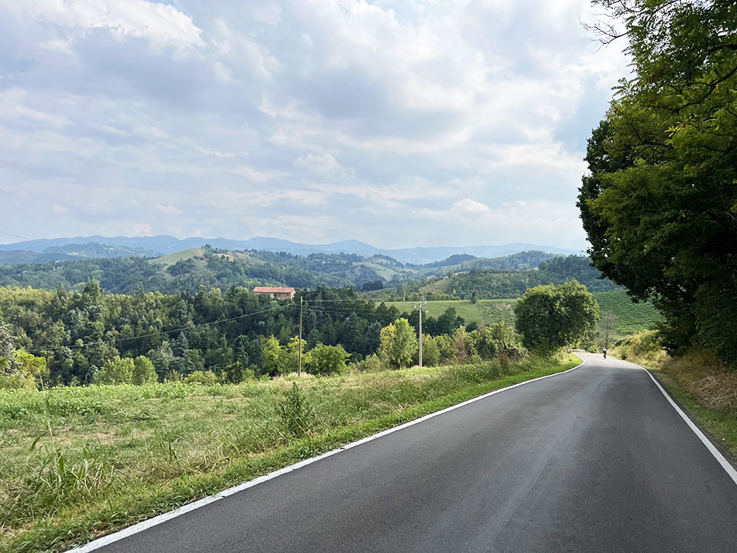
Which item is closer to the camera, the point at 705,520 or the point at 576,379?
the point at 705,520

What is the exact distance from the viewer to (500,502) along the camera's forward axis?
429cm

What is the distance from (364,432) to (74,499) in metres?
4.05

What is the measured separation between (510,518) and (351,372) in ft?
82.9

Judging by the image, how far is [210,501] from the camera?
4145 millimetres

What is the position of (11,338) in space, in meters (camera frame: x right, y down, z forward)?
(-49.50, 8.56, 60.00)

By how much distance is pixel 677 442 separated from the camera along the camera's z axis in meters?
7.36

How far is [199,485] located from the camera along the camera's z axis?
177 inches

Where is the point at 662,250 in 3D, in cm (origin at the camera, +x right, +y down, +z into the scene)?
(757, -68, 1116)

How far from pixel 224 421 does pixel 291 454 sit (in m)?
6.19

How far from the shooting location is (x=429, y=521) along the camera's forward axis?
3.79 metres

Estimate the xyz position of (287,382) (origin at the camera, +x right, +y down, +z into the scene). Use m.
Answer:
(-4.10, 5.34, 21.91)

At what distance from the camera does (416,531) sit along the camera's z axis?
11.8 feet

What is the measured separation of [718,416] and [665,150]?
643 cm

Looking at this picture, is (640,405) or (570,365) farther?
(570,365)

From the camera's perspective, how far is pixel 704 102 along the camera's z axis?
26.1ft

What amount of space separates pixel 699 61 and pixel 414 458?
23.3ft

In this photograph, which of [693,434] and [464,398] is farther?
[464,398]

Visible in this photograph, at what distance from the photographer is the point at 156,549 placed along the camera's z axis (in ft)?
10.5

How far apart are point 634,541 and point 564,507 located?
2.40ft

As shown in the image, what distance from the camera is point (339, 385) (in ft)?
59.9

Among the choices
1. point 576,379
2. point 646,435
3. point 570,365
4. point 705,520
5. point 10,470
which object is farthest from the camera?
point 570,365

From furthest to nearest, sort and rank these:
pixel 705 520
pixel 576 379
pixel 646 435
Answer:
1. pixel 576 379
2. pixel 646 435
3. pixel 705 520
